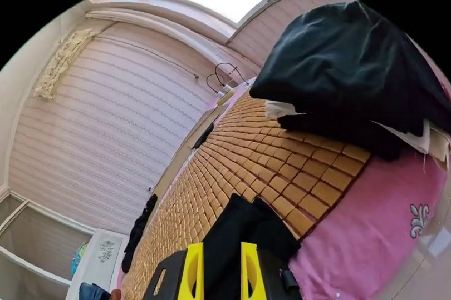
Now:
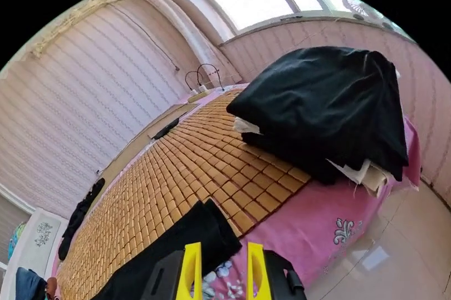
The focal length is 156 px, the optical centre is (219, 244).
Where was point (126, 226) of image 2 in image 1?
[179, 238]
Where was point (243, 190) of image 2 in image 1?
[293, 183]
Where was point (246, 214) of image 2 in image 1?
[302, 212]
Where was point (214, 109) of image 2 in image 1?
[244, 105]
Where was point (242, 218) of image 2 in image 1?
[297, 217]
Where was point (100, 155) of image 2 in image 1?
[149, 173]
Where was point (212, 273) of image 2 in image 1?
hidden
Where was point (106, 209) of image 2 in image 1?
[161, 223]
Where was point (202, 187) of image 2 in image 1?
[248, 188]
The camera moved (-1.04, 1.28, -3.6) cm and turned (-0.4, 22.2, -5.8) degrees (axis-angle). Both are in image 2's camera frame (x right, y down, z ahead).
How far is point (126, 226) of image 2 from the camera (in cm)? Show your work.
Match in image 1: (179, 238)
Lens distortion: too large to triangulate
Depth by eye ≈ 47.3 cm
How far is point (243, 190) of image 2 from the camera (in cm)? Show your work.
Match in image 1: (293, 183)
Lens distortion: too large to triangulate
Depth by eye ≈ 28.9 cm
